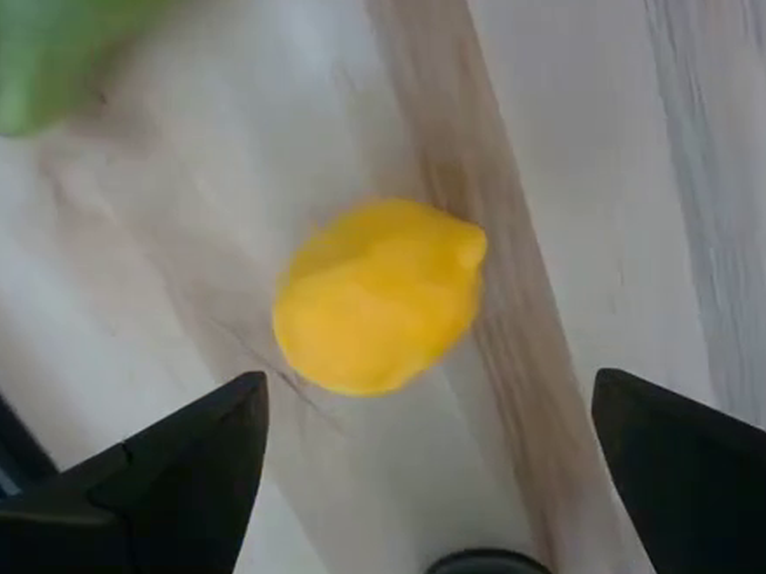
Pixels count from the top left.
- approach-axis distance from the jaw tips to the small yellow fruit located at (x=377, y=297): 44mm
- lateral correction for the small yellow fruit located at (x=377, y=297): left
